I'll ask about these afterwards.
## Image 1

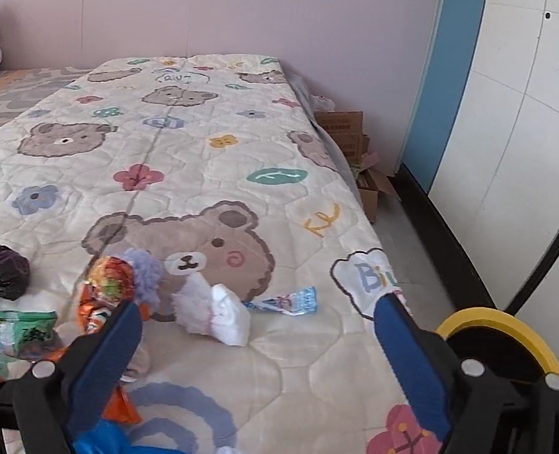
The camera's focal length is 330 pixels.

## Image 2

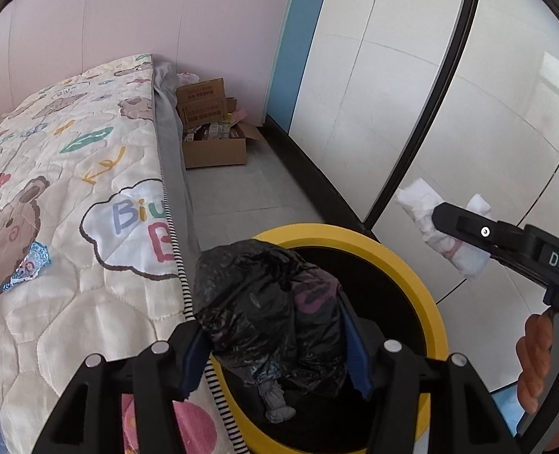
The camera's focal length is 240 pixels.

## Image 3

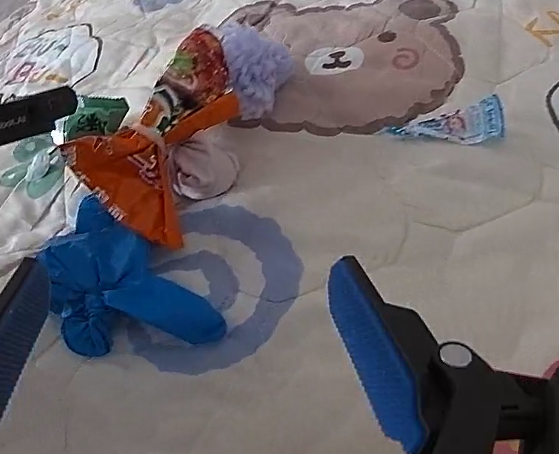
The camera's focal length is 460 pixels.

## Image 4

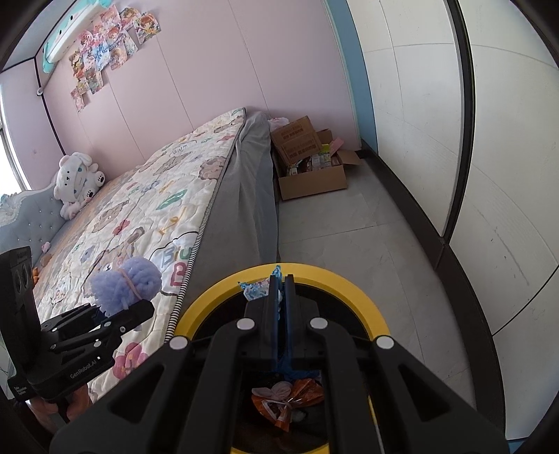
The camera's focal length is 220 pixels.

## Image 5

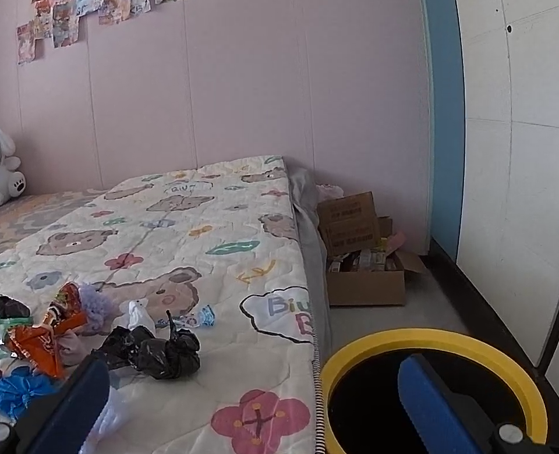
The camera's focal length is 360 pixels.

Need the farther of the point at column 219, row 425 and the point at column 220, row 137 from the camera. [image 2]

the point at column 220, row 137

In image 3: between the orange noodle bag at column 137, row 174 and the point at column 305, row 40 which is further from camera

The point at column 305, row 40 is farther.

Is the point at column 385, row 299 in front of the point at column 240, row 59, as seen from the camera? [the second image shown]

yes

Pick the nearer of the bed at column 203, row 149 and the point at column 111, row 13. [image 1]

The bed at column 203, row 149 is in front.

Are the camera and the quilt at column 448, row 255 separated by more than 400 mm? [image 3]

no

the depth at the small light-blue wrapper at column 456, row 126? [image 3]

Roughly 267 mm.

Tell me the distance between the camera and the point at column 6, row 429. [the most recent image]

About 57 mm.

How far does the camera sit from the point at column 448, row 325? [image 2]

561 mm or so.

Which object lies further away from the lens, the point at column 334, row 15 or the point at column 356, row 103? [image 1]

The point at column 356, row 103 sits farther back.

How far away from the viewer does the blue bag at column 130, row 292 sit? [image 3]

That's 216 mm.

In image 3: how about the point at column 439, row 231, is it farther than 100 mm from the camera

yes

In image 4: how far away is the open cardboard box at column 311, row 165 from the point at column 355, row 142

It's about 440 mm.

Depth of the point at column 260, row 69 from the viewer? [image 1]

The point at column 260, row 69 sits about 1302 mm away.

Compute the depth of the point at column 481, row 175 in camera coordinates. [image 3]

Depth: 246 mm.

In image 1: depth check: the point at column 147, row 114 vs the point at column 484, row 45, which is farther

the point at column 484, row 45

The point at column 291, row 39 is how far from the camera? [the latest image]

Around 1598 mm.

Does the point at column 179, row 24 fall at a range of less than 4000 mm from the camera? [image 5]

yes

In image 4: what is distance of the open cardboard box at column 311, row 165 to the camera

It's roughly 1432 mm from the lens.

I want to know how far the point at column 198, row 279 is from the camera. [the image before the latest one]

The depth is 327 mm.

